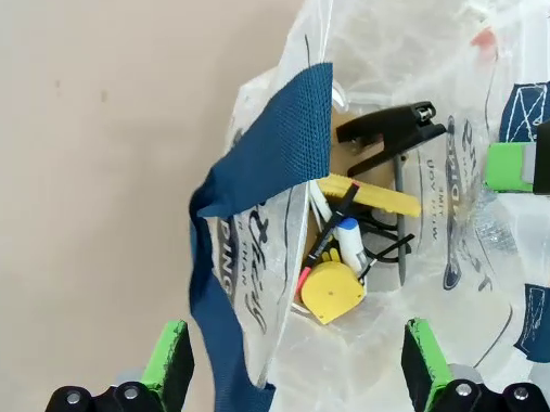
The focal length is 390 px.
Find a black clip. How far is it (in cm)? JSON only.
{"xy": [401, 126], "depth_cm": 31.7}
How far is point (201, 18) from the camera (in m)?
0.37
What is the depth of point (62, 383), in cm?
37.2
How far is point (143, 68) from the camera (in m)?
0.36
